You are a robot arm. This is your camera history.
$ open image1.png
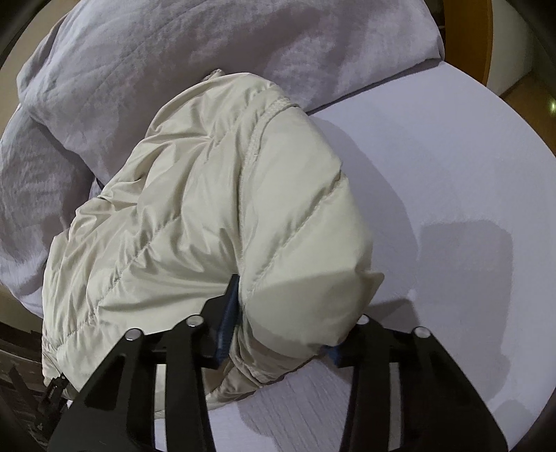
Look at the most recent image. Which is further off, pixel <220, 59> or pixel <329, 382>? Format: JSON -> {"result": "pixel <220, 59>"}
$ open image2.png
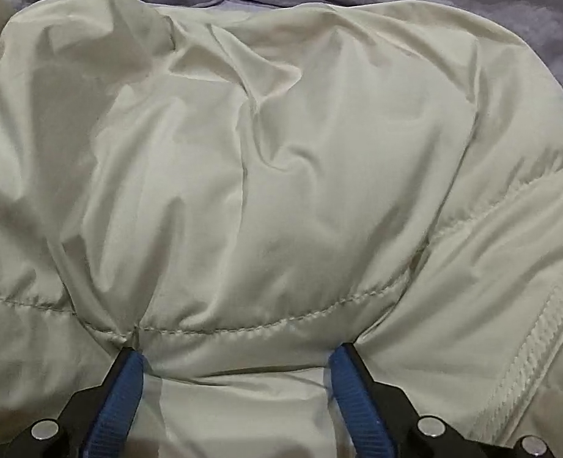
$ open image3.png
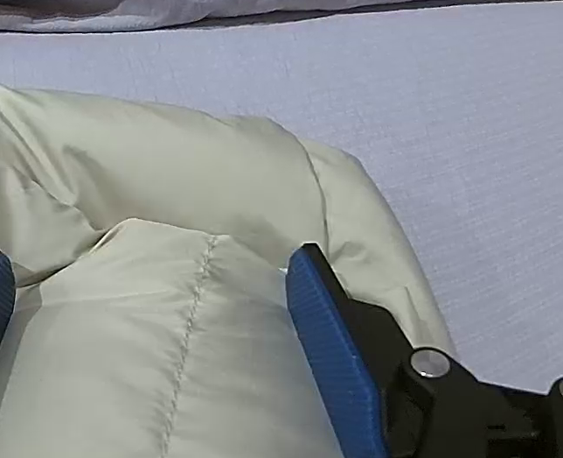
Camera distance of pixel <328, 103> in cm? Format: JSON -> {"result_cm": 23.8}
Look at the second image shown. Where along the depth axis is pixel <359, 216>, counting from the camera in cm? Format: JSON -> {"result_cm": 10.8}
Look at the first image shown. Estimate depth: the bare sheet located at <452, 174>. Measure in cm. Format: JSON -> {"result_cm": 9.5}
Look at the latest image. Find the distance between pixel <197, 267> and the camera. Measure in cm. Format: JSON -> {"result_cm": 11.3}
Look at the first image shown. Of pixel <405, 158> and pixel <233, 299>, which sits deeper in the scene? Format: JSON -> {"result": "pixel <405, 158>"}
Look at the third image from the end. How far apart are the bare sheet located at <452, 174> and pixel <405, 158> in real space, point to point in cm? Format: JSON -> {"result_cm": 3.3}
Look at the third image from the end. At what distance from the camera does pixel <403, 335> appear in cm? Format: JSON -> {"result_cm": 6.4}
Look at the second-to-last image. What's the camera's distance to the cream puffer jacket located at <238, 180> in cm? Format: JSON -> {"result_cm": 11.3}
